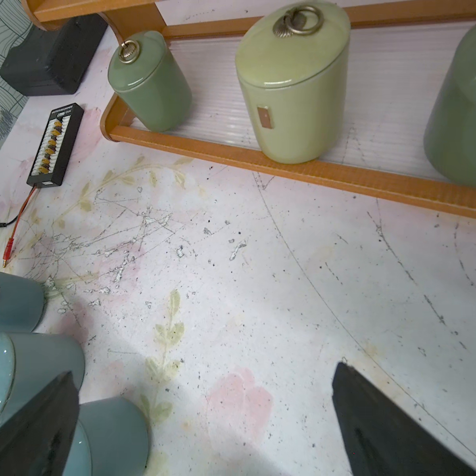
Input: Which is nearer to us in this shot, the black connector board at x=57, y=142 or the small tan label at x=263, y=111?
a) the small tan label
b) the black connector board
Output: a
Input: open gripper how much for the sage green canister at x=147, y=80?
a) 1.2 centimeters
b) 7.2 centimeters
c) 3.9 centimeters
d) 2.2 centimeters
Output: b
Input: Estimate the distance that separates the sage green canister at x=147, y=80 and the light blue tea canister at x=14, y=314.
a) 30.5 centimeters
b) 15.4 centimeters
Output: a
